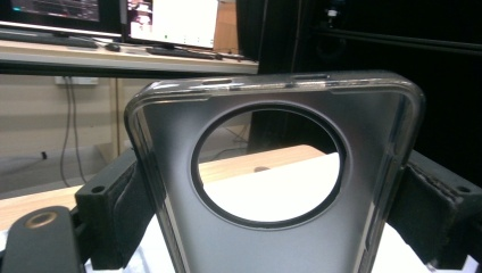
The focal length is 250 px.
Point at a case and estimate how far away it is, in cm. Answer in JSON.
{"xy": [364, 105], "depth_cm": 6.8}
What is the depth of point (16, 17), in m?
1.230
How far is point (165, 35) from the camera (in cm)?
172.2
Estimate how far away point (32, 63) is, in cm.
79.9
